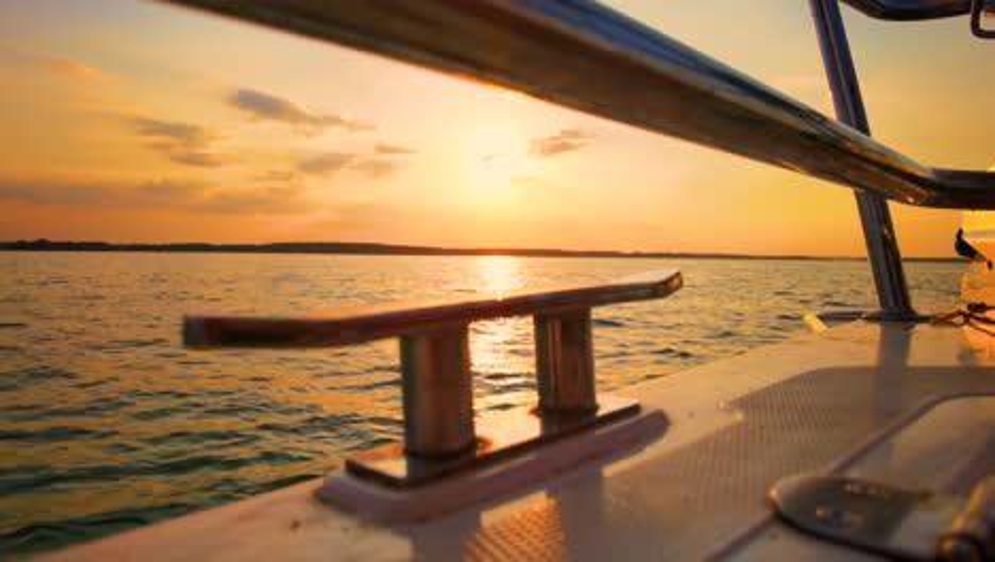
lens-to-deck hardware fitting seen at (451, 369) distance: 307 mm
